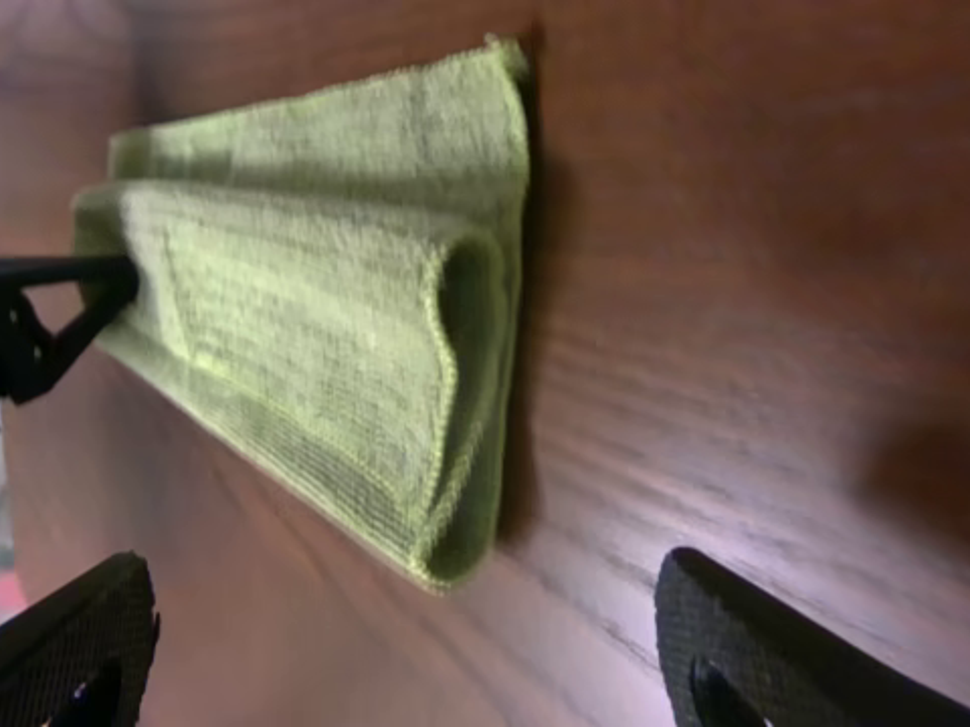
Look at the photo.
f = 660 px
how far should the hand go to the side and up or down to be in front of the cloth at pixel (314, 213)
I need it in mm. Answer: left: 23 and up: 33
The cloth at pixel (314, 213) — how far ahead of the fingertips along the approach axis (mm)? Digits only. Answer: 107
